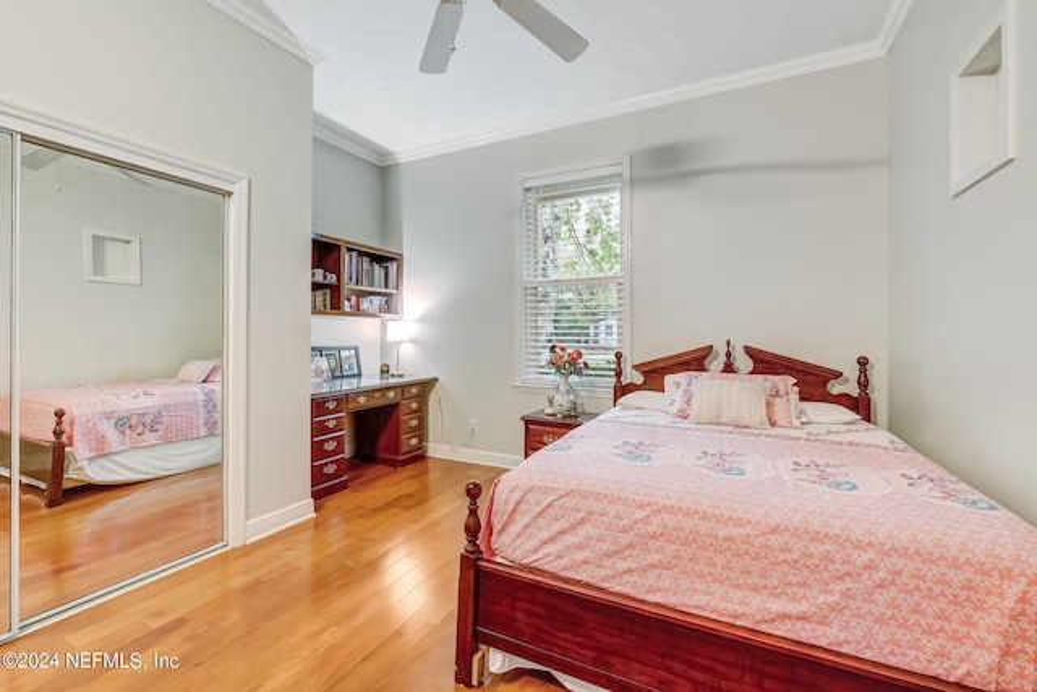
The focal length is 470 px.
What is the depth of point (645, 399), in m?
3.223
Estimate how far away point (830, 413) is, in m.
2.717
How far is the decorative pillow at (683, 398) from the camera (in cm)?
299.2
